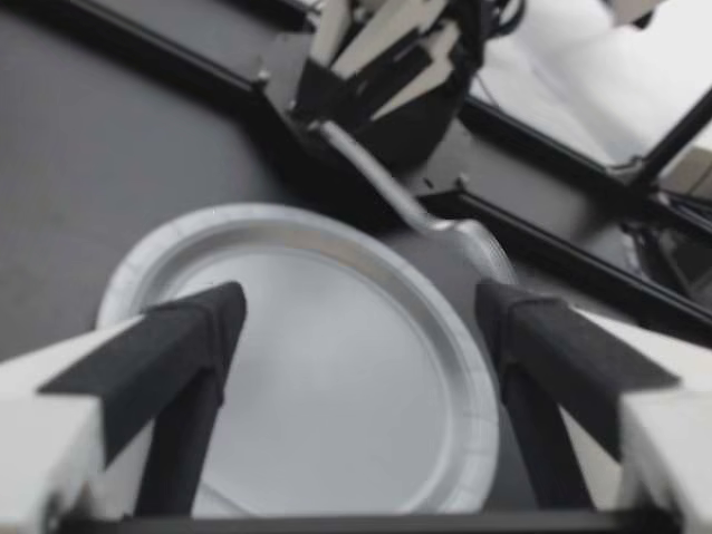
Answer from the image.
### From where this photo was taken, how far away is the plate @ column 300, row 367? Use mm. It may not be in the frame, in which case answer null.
445

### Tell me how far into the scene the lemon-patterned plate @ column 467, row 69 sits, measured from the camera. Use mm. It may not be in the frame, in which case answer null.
null

